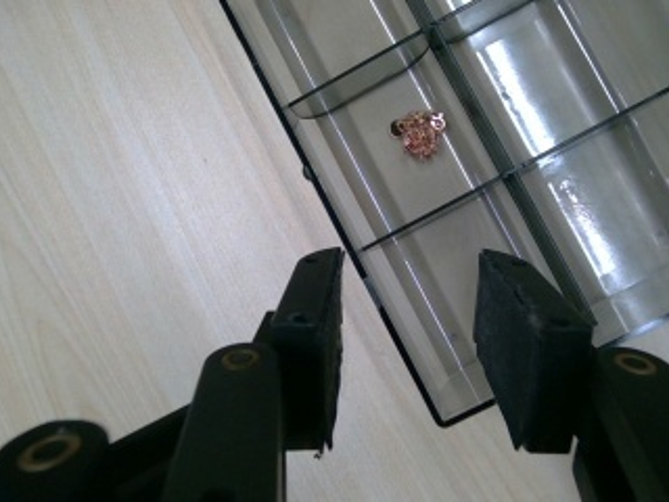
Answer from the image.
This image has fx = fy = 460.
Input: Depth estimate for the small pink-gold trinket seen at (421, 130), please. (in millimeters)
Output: 180 mm
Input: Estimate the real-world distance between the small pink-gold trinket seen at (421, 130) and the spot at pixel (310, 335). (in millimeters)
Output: 130 mm
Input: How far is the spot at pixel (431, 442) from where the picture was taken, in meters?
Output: 0.182 m
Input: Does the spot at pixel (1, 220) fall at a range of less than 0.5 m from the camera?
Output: Yes
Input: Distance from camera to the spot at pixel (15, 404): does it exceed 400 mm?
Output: No
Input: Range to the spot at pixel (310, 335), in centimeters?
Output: 7.2 cm
